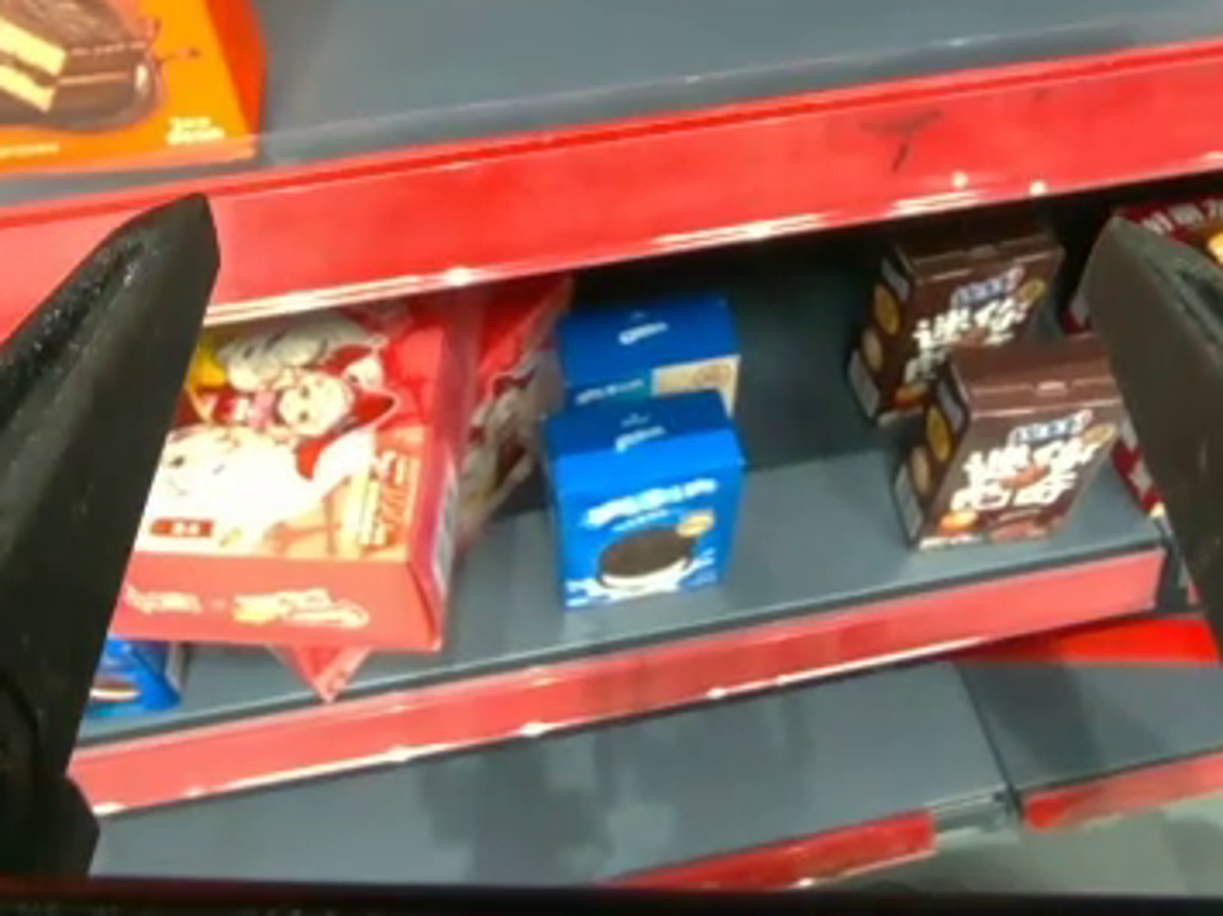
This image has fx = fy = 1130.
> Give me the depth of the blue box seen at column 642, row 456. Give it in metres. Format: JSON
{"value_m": 0.571}
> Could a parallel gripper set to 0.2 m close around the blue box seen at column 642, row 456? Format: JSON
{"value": true}
